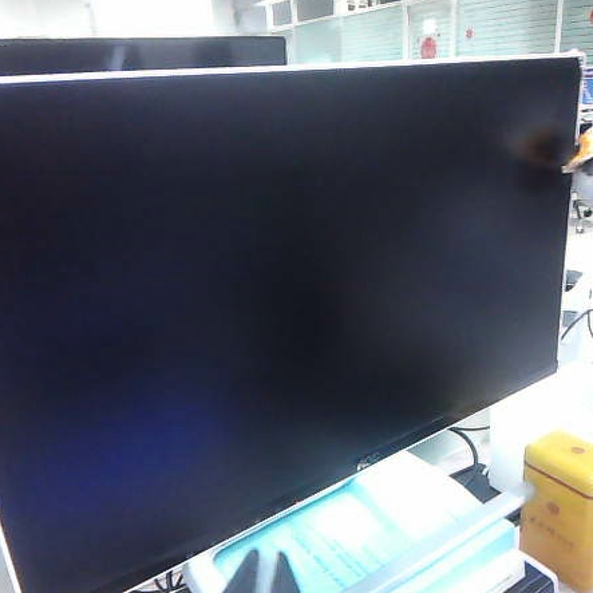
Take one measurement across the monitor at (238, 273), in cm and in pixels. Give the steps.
Actual size ≈ 30.8 cm
Edges: (231, 70), (248, 526)
Apparent size = √((248 - 231)² + (526 - 70)²) = 456 px
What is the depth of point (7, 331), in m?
0.315
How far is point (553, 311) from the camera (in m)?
0.586
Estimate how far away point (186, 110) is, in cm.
33.5
